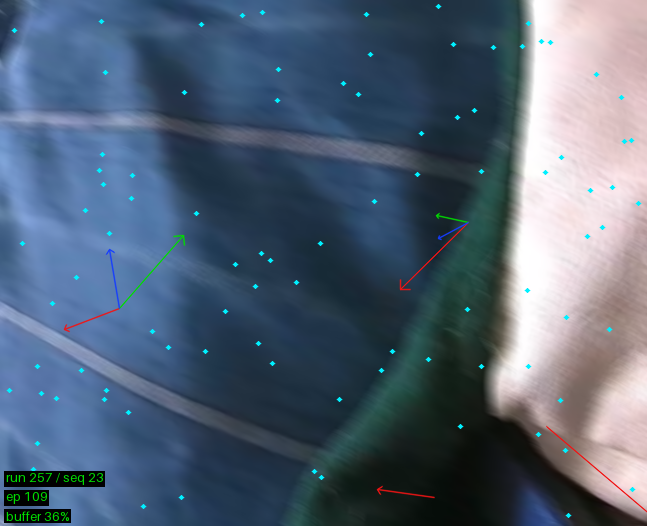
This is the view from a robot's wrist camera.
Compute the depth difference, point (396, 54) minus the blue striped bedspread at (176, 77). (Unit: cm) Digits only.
-2.7
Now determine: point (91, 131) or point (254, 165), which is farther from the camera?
point (91, 131)
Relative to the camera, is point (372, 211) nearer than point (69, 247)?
yes
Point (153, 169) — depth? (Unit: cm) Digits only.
14.3
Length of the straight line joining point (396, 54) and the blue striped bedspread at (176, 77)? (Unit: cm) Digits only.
6.2
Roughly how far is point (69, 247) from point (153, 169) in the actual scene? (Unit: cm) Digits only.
3.6
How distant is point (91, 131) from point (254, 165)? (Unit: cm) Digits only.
6.3
